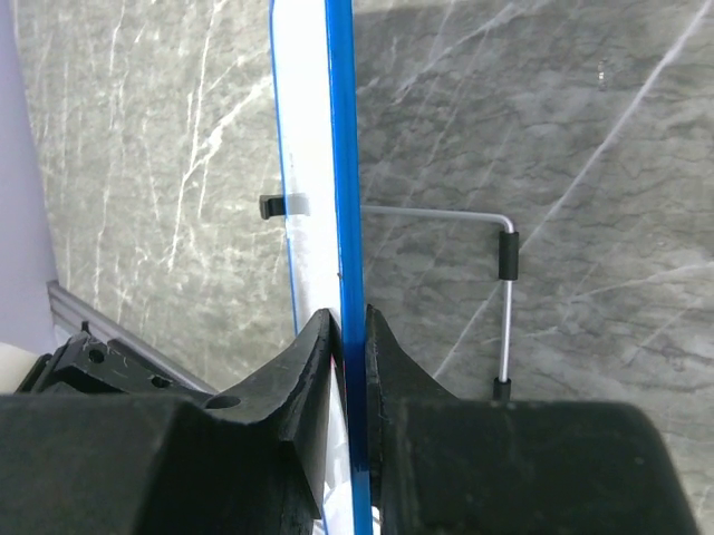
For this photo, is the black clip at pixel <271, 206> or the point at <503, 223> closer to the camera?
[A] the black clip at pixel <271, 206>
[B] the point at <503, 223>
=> [B]
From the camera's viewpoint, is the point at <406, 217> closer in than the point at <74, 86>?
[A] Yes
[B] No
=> [A]
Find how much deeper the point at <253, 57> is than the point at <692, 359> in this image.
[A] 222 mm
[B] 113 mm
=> [B]
